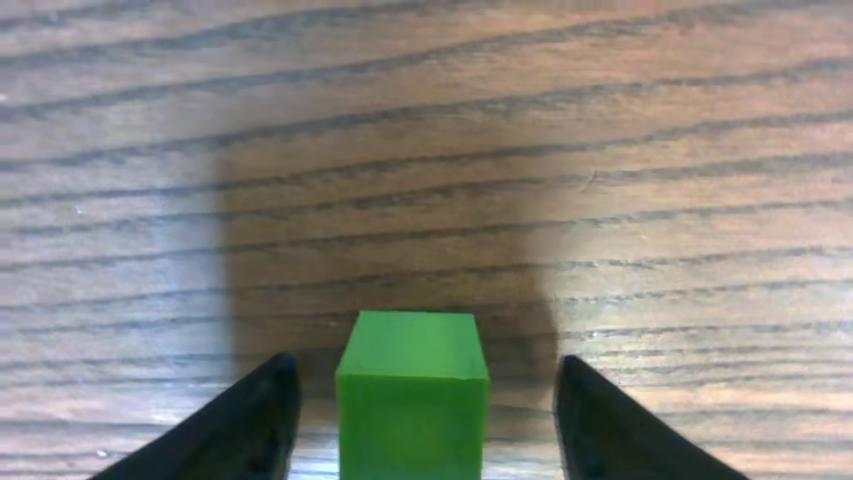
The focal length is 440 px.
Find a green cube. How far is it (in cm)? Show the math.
Position in the image: (409, 392)
Opposite edges: (337, 395), (488, 395)
Apparent size = 488 - 337 = 151 px
Physical size ≈ 2.7 cm
Depth = focal length · physical size / apparent size = 440 · 2.7 / 151 = 7.9 cm
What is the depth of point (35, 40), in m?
0.094
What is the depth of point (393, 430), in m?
0.078
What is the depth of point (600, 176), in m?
0.099
